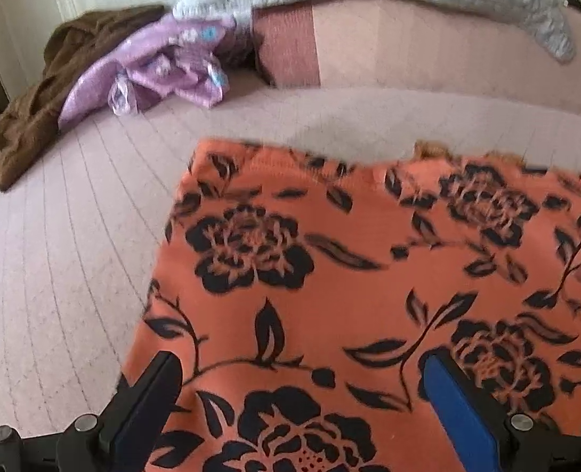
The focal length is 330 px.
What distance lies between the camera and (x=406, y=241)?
0.632 ft

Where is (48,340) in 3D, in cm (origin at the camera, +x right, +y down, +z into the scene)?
(-18.3, 7.3, 18.7)

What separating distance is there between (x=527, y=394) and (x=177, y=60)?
50.1cm

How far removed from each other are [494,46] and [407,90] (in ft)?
0.614

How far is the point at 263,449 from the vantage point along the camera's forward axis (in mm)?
107

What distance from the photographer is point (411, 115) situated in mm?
358

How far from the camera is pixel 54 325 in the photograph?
19.7 centimetres

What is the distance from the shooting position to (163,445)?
10.8 centimetres

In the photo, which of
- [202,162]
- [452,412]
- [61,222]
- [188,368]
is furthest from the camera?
[61,222]

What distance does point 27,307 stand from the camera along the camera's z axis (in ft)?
0.692

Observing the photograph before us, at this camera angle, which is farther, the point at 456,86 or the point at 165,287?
the point at 456,86

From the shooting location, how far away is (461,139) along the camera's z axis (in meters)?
0.316

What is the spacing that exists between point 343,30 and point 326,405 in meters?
0.488

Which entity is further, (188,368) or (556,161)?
(556,161)

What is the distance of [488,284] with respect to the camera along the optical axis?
0.539 ft

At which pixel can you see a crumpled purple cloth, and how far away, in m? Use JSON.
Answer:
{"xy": [159, 64], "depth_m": 0.376}

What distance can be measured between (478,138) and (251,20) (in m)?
0.406

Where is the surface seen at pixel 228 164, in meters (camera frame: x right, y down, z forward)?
(-0.044, -0.051, 0.225)

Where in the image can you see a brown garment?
(36, 112)

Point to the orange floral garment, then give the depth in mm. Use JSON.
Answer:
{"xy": [382, 298], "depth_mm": 164}

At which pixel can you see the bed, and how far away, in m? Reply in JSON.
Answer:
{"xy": [36, 282], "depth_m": 0.229}
